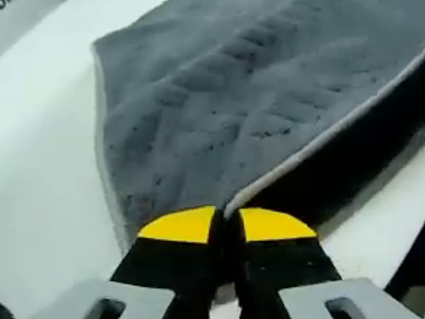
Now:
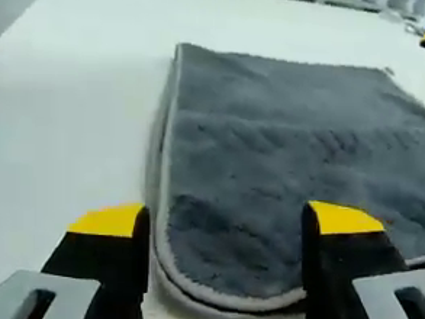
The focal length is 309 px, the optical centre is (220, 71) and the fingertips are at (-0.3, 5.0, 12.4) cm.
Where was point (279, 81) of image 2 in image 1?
[188, 14]
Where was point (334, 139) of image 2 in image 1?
[249, 43]
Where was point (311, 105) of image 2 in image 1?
[223, 18]
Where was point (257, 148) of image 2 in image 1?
[178, 103]
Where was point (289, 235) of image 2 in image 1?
[227, 180]
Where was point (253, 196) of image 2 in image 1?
[187, 158]
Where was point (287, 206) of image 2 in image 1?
[223, 148]
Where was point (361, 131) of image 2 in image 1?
[279, 12]
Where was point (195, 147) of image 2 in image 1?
[125, 141]
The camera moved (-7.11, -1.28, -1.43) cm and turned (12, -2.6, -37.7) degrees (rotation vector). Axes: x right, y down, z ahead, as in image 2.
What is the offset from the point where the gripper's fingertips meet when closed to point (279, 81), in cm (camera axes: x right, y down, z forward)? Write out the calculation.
In image 1: (188, 14)
Lens distortion: small
With the camera's turn undone = (188, 14) rotated by (-12, 2.6, 37.7) degrees = (222, 72)
Parallax in x = 222 - 279 = -57 px
Pixels from centre = 222 - 220 = 2 px
Depth = (focal length * move right - pixels from centre * move ahead) / parallax = (309 * (-7.11) - 2 * (-1.43)) / (-57) = (-2196.99 - (-2.86)) / (-57) = -2194.13 / (-57) = 38.5 cm
Right of the camera = (x - centre x) * depth / focal length = (279 - 220) * 38.5 / 309 = 7.4 cm
Down from the camera = (y - centre y) * depth / focal length = (81 - 71) * 38.5 / 309 = 1.2 cm
From the fingertips = (right, down, depth) - fingertips = (7.4, 1.2, 38.5) - (-0.3, 5.0, 12.4) = (7.7, -3.8, 26.1) cm
Between the fingers? no
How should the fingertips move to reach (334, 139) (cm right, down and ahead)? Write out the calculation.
In image 1: (249, 43)
Lens distortion: too large to triangulate
Depth by eye ≈ 24.9 cm
Right of the camera ≈ 9.9 cm
Down from the camera ≈ 5.9 cm
From the fingertips = (right, down, depth) - fingertips = (9.9, 5.9, 24.9) - (-0.3, 5.0, 12.4) = (10.2, 0.9, 12.5) cm
Between the fingers? no
